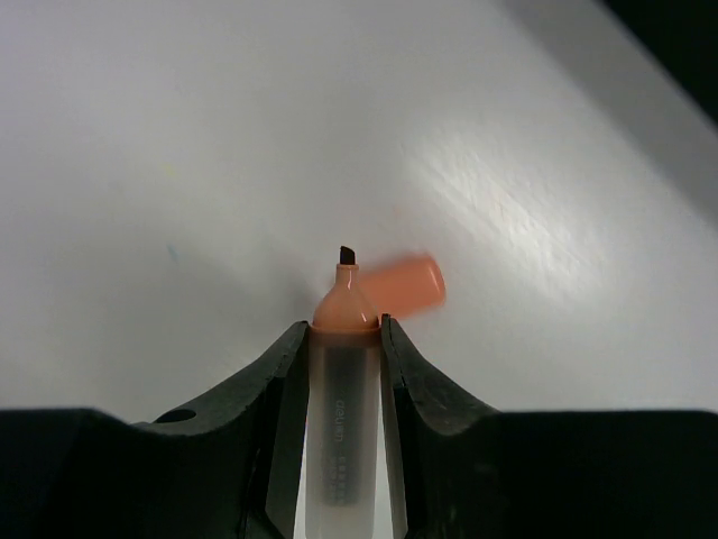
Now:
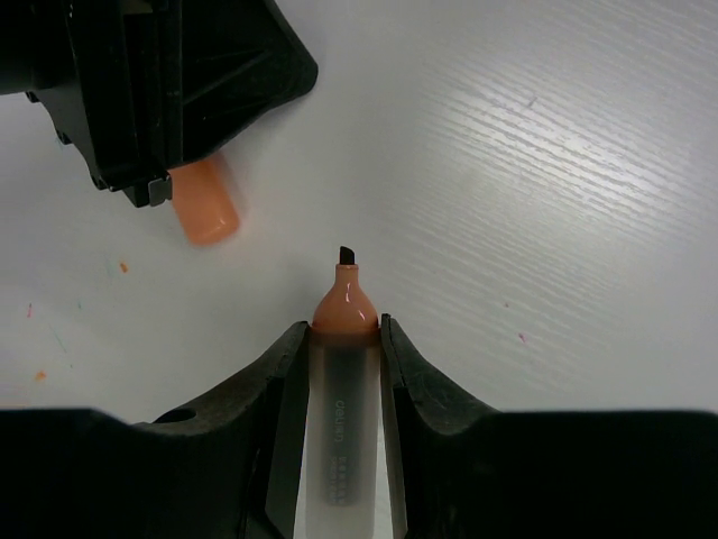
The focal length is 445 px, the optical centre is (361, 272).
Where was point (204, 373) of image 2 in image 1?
hidden
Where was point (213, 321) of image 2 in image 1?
hidden
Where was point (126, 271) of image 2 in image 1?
hidden
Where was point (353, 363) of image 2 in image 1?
moved
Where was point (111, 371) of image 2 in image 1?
hidden
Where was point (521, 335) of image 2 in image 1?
hidden
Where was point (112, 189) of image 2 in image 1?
moved
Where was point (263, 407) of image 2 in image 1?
on the gripper
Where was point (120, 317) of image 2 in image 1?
hidden
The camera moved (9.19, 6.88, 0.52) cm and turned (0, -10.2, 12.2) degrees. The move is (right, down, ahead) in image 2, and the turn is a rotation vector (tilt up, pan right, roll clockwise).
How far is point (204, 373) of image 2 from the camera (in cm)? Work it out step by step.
Match in image 1: hidden, so can't triangulate
Estimated depth ~ 20.9 cm
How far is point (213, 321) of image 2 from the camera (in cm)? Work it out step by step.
Match in image 1: hidden, so can't triangulate
Estimated depth ~ 20.6 cm
